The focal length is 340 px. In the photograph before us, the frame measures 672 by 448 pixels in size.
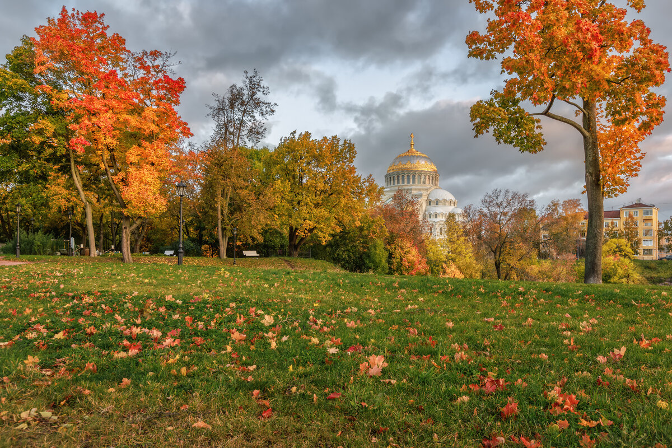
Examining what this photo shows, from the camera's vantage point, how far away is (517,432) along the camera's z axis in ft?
8.61

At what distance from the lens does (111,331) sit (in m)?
4.68

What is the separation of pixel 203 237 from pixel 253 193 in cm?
1363

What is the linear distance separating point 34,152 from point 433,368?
26.8 metres

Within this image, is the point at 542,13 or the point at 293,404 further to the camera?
the point at 542,13

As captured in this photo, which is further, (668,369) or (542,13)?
(542,13)

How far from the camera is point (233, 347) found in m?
4.35

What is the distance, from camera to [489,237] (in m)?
31.7

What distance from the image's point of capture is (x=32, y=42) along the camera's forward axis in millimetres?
18250

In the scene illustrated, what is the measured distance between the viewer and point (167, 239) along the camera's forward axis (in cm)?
4156

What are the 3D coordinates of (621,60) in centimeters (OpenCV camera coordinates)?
(922, -527, 1099)

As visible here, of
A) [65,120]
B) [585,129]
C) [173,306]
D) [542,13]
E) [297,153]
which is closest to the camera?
[173,306]

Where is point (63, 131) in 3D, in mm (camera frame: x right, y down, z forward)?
(-15675, -5321, 19531)

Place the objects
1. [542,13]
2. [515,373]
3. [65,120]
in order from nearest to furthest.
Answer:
1. [515,373]
2. [542,13]
3. [65,120]

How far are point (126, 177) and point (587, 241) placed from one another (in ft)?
70.4

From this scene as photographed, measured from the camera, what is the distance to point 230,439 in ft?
8.37

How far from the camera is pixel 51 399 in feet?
9.39

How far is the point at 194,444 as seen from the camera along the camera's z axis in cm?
250

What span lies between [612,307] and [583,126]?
8708mm

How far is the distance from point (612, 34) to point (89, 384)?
14.8m

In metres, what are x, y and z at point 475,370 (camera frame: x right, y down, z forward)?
(1.49, 1.56, 3.63)

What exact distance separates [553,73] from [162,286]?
43.9 feet
